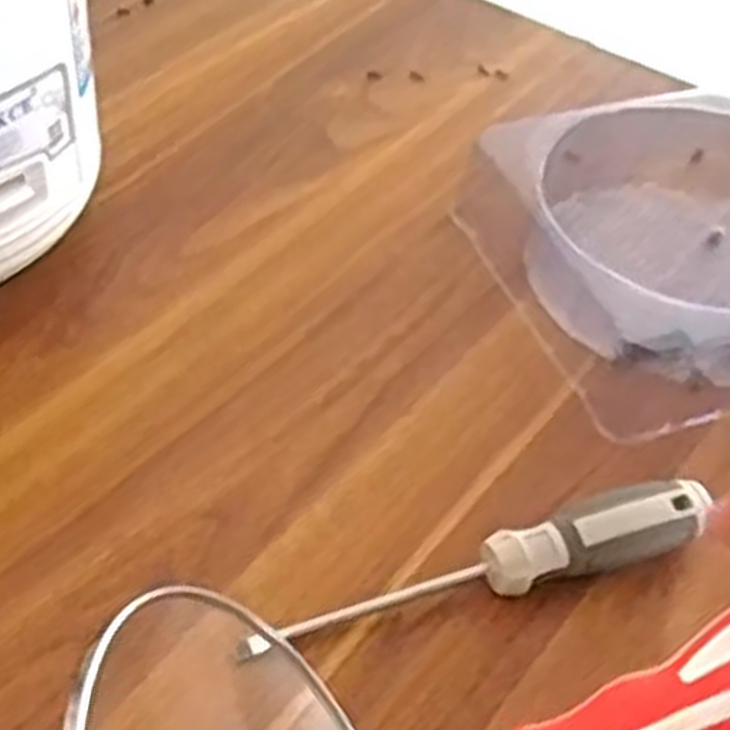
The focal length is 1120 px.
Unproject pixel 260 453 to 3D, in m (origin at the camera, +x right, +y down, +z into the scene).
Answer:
(-0.043, 0.036, 0.456)

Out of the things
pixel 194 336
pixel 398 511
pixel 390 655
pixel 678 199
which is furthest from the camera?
pixel 678 199

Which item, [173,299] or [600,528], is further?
[173,299]

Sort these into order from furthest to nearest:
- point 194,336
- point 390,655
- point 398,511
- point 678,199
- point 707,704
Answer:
1. point 678,199
2. point 194,336
3. point 398,511
4. point 390,655
5. point 707,704

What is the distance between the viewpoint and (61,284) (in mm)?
519

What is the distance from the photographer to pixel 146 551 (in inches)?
16.60

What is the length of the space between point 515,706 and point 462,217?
10.37 inches

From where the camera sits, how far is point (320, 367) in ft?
1.625

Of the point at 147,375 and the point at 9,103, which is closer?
the point at 9,103

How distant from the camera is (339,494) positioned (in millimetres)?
448

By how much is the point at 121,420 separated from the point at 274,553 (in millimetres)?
90

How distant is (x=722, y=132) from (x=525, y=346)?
8.38 inches

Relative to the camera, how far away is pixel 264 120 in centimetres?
62.8

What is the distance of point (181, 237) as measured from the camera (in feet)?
1.820

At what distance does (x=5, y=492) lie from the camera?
435 millimetres

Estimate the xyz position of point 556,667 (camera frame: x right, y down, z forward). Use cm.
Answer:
(6.8, 10.8, 40.7)

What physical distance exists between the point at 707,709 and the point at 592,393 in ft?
0.836

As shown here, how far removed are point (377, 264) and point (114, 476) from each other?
0.580 ft

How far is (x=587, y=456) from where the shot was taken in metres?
0.478

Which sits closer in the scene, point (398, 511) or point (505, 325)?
point (398, 511)

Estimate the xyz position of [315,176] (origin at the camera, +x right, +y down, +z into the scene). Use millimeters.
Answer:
(-27, -100, 594)

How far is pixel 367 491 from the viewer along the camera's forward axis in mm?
450

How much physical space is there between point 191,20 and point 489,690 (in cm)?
46.7
